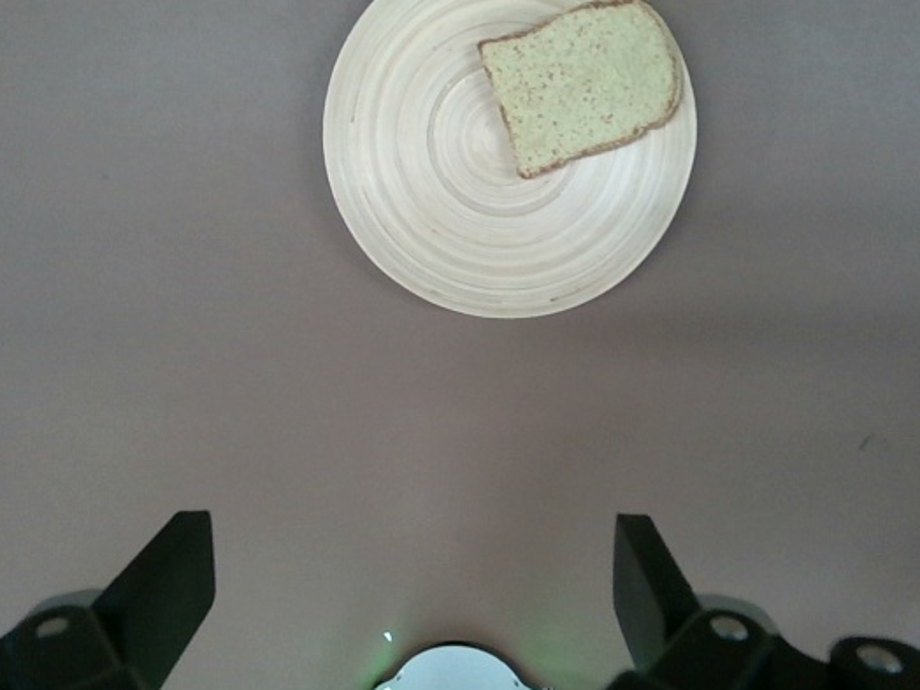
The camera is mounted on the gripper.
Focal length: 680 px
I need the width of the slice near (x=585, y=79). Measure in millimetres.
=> 142
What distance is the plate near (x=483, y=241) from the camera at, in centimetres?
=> 60.1
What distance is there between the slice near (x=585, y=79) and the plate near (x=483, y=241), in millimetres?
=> 159
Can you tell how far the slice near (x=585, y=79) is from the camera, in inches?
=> 21.2
